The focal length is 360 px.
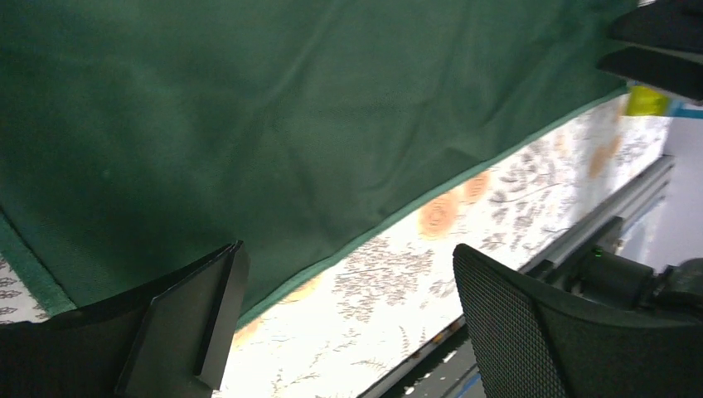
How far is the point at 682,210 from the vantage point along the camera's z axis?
23.54 inches

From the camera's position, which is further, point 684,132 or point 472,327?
point 684,132

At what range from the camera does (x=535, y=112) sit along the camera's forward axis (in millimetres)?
274

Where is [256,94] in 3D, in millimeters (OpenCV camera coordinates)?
(-39, -44, 144)

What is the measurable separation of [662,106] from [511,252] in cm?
27.3

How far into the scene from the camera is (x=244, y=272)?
0.146 m

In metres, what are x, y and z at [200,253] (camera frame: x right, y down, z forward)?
(-0.064, 0.021, 0.149)

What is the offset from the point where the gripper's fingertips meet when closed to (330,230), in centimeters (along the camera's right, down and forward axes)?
(-1.0, -0.4, 3.7)

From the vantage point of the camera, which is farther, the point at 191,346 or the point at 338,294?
the point at 338,294

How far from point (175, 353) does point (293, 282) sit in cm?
9.2

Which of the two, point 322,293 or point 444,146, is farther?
point 444,146

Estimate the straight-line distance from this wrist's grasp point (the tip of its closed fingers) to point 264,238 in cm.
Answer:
4.2

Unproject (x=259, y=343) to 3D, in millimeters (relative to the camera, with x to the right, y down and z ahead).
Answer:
(-48, 72, 181)

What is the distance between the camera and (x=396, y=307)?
0.795 feet

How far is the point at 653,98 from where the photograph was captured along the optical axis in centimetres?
39.2

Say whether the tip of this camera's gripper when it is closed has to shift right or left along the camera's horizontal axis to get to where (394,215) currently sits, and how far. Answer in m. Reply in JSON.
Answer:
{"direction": "right", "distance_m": 0.027}

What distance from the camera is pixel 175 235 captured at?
14.1 cm

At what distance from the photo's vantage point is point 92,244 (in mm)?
124

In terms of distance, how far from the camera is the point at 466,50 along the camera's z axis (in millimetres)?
209

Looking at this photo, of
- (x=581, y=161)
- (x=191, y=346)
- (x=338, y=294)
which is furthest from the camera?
(x=581, y=161)

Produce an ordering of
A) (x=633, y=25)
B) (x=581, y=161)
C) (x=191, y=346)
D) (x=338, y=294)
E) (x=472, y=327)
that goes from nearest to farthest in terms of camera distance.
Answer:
(x=191, y=346) → (x=472, y=327) → (x=338, y=294) → (x=633, y=25) → (x=581, y=161)

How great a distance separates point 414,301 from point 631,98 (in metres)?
0.344

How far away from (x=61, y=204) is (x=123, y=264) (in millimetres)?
30

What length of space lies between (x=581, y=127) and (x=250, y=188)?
325 mm

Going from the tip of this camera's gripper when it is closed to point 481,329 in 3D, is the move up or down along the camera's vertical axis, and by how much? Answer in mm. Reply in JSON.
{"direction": "down", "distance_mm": 23}

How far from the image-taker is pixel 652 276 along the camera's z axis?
38.5 cm

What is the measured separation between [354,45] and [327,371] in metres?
0.185
